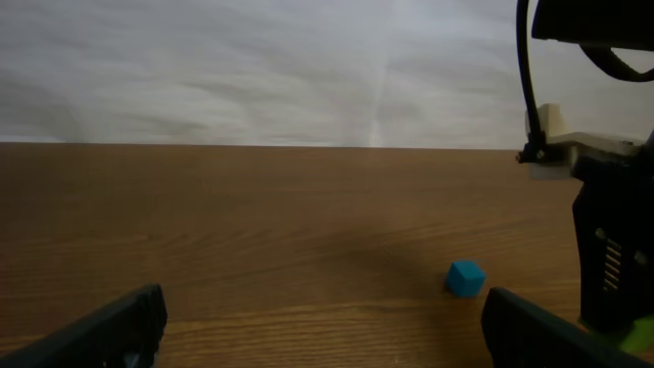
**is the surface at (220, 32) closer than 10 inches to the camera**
No.

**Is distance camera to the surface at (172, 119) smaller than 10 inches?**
No.

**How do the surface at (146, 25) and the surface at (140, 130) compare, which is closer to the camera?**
Should be the surface at (146, 25).

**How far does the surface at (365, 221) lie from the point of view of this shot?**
Estimated at 17.9 inches.

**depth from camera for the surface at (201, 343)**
Depth: 10.8 inches.

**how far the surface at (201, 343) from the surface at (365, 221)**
Straight line: 10.0 inches.

